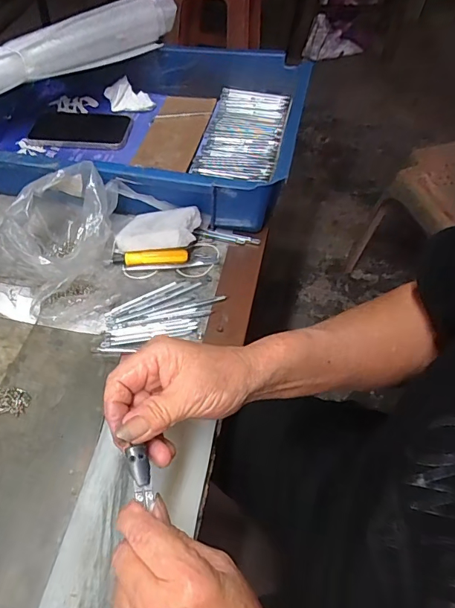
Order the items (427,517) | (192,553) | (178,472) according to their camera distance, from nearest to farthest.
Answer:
(192,553) < (427,517) < (178,472)

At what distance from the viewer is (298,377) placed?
1.076 feet

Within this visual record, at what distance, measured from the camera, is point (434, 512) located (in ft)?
0.802

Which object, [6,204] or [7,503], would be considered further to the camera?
[6,204]

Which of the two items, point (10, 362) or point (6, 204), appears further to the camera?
point (6, 204)

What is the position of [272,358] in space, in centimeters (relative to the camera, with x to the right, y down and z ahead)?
(2.6, 3.7, 30.9)

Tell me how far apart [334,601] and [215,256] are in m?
0.321

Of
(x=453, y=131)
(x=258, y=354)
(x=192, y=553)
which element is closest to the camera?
(x=192, y=553)

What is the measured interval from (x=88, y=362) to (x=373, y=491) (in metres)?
0.255

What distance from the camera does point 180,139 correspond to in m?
0.579

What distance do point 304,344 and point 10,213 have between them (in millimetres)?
304

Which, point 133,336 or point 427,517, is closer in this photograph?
point 427,517

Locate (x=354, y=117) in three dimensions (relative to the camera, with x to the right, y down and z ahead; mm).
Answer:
(410, -651, 1590)

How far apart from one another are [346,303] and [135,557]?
41.98 inches

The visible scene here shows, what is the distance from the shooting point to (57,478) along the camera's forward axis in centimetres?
32.9

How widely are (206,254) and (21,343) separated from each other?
0.724ft

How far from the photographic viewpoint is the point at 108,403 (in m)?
0.262

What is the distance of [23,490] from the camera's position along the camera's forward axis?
0.321 metres

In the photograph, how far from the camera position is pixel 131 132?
1.925 ft

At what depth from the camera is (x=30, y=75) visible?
506 mm

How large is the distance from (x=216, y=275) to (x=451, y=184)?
0.655 m

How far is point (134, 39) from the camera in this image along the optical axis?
21.49 inches

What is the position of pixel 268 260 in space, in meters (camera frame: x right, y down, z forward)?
(0.100, -0.135, 1.320)
